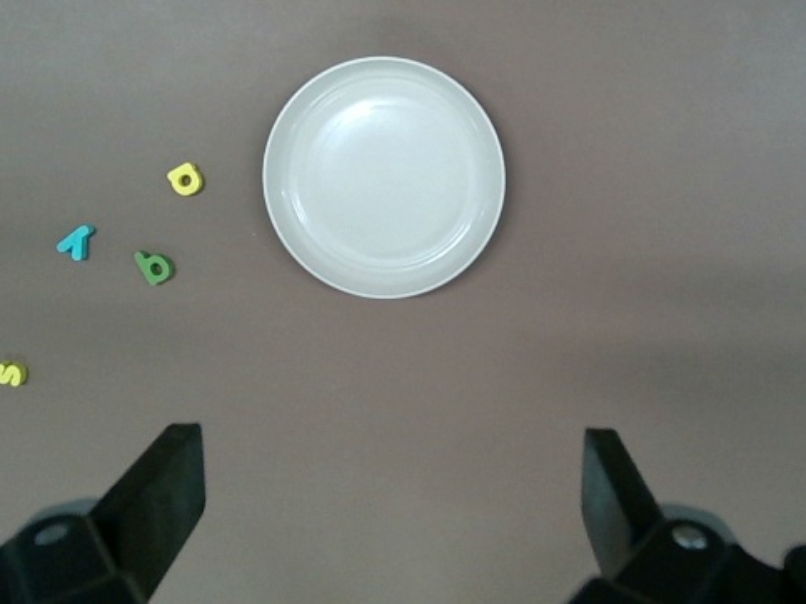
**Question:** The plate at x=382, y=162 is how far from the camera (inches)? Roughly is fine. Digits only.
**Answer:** 21

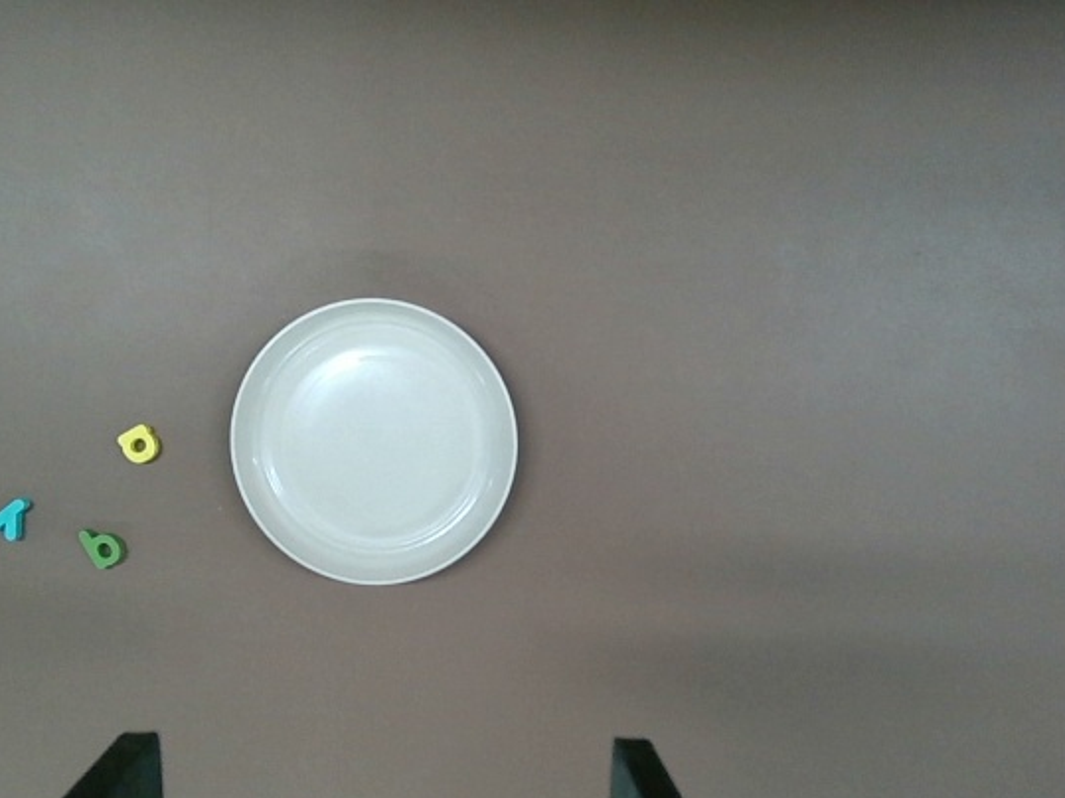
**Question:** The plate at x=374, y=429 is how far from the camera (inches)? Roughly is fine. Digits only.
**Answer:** 21

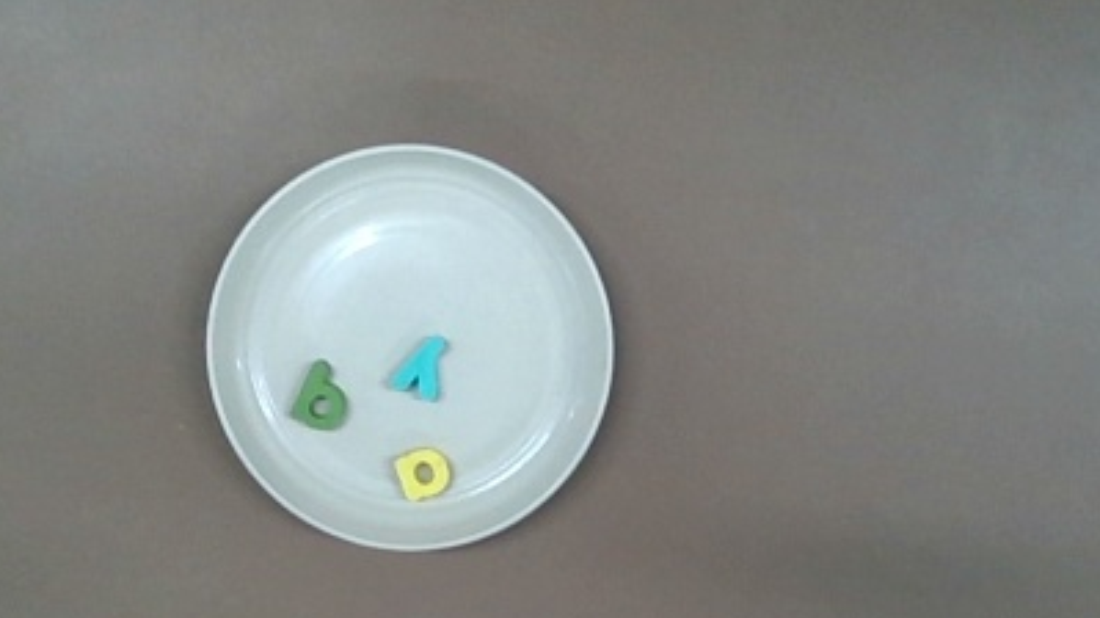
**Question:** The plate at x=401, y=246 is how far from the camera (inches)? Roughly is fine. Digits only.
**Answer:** 21

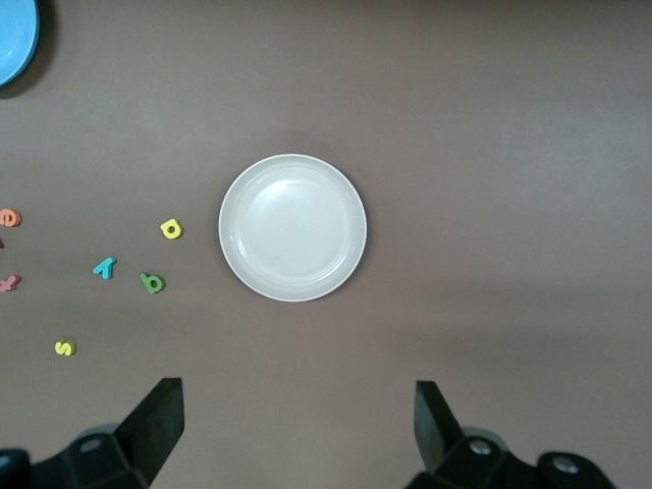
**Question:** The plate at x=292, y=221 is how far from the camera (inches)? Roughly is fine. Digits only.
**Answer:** 21

